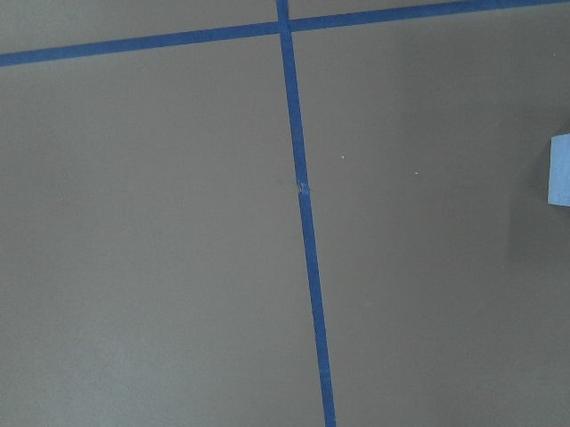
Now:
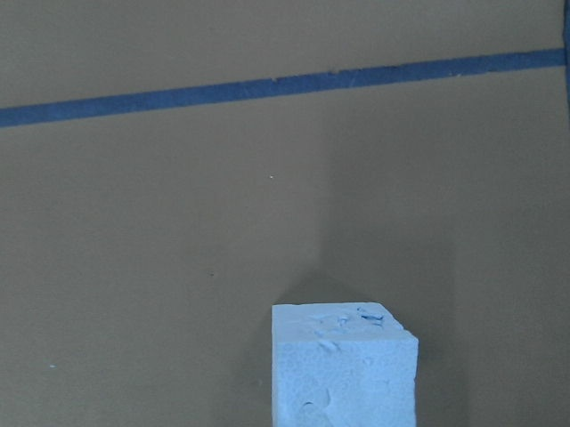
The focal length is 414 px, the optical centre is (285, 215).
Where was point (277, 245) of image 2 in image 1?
[551, 101]
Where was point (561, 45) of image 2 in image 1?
out of view
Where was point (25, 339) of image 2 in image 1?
[392, 159]
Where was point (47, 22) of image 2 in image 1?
out of view
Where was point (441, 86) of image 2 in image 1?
out of view
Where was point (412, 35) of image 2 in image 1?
out of view
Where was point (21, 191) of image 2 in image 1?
[396, 64]
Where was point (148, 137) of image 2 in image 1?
[475, 29]
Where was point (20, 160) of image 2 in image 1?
[396, 44]
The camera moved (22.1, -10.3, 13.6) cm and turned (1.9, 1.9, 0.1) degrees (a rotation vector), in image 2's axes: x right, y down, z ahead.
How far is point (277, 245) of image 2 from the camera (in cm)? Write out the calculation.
Match in image 1: (551, 101)
Lens distortion: small
Without the rotation = (551, 101) rotated by (-1.9, -1.9, -0.1) degrees = (530, 117)
Disparity in x = 530 - 277 = 253 px
Pixels from centre = 530 - 285 = 245 px
Depth = (focal length * move right - pixels from centre * move ahead) / disparity = (414 * 22.1 - 245 * 13.6) / 253 = (9149.4 - 3332) / 253 = 5817.4 / 253 = 23.0 cm
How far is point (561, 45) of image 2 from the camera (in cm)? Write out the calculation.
Match in image 1: out of view, so can't triangulate
Estimated depth ≈ 22.9 cm
